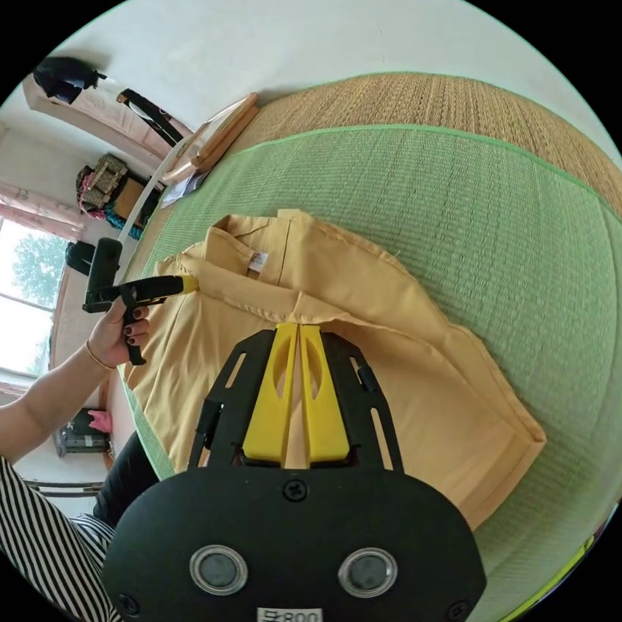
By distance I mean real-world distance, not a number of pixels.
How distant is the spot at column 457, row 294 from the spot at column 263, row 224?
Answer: My estimate is 30 cm.
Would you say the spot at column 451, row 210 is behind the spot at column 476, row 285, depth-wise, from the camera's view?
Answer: yes
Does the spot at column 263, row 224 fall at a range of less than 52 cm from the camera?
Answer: yes
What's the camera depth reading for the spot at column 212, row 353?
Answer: 34 cm from the camera.
